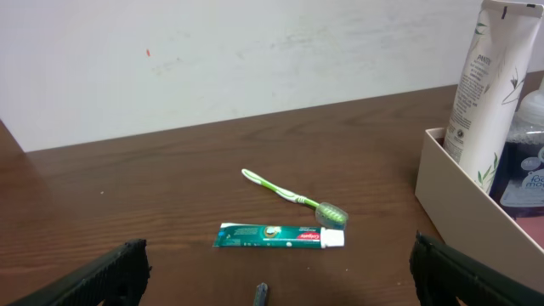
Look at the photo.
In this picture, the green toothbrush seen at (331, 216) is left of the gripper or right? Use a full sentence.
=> To line up with the green toothbrush seen at (331, 216), the gripper must shift right.
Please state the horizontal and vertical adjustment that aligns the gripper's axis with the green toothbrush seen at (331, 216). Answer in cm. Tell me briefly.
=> It's 6.4 cm right and 12.5 cm down.
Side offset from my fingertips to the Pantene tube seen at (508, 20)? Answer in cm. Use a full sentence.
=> In the left-right direction, the Pantene tube seen at (508, 20) is displaced from the claw by 17.1 cm right.
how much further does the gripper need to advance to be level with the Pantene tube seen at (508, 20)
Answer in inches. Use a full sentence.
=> The approach depth from the fingertips to the Pantene tube seen at (508, 20) is about 5.9 in.
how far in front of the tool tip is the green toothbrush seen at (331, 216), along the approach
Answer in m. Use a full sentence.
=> Ignoring sideways offset, the green toothbrush seen at (331, 216) is ahead of the fingertips along the approach axis by 0.174 m.
